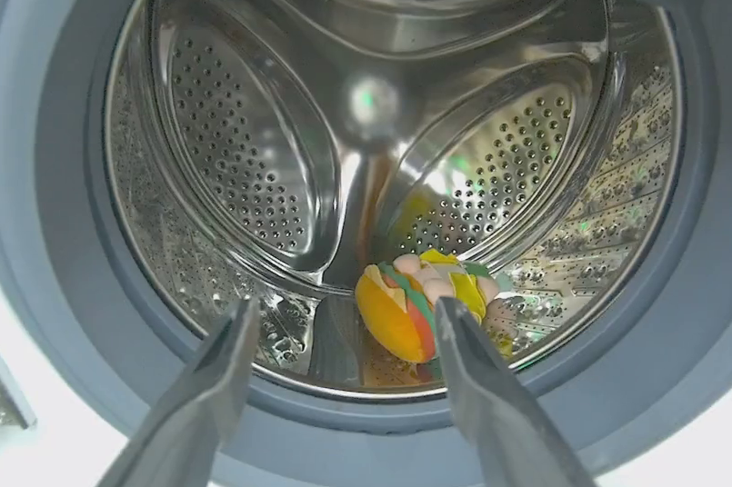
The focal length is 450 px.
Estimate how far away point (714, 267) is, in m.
0.192
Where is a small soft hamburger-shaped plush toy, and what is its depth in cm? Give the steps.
Location: (400, 288)
Edges: (371, 333), (464, 262)
Size in the image = √((464 − 371)² + (333 − 262)²) = 117 px
Real size ≈ 14.3 cm
Distance from the camera = focal length × real size ÷ size in the image = 450 × 14.3 ÷ 117 = 55.0 cm
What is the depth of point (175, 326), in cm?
28.9
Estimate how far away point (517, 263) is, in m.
0.563
